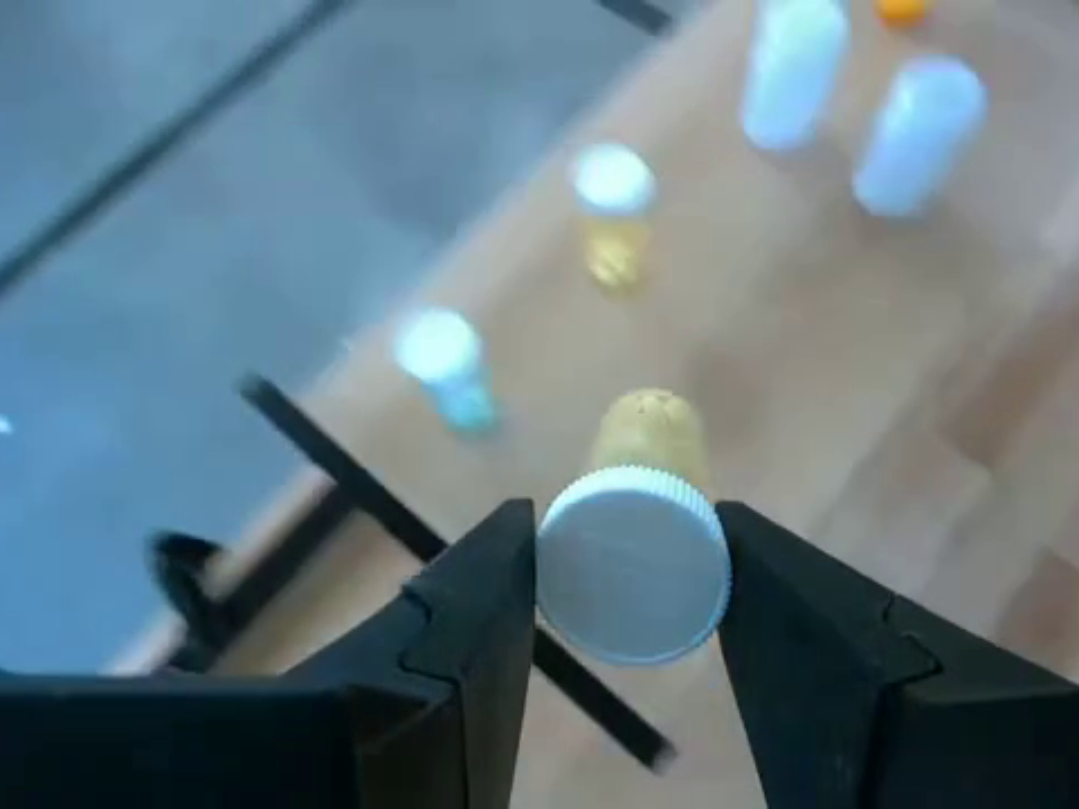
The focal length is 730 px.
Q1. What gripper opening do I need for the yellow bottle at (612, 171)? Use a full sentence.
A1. In reality, the yellow bottle at (612, 171) is 0.9 in wide.

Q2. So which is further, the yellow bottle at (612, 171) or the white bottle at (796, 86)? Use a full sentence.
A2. Comparing how far the yellow bottle at (612, 171) and the white bottle at (796, 86) are from the camera, the farther is the white bottle.

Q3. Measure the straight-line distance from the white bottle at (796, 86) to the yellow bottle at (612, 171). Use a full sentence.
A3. The distance of the white bottle at (796, 86) from the yellow bottle at (612, 171) is about 4.1 in.

